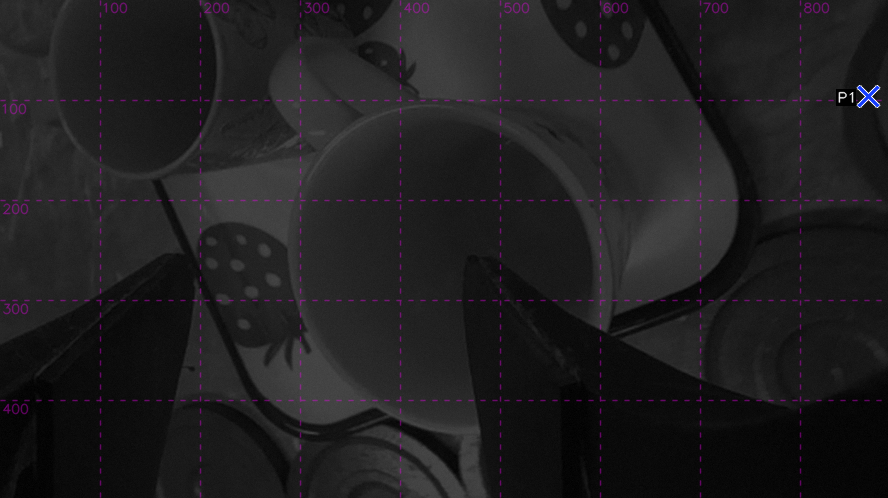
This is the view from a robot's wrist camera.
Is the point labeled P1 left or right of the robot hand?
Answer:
right
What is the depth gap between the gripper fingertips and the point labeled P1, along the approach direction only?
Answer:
105 millimeters
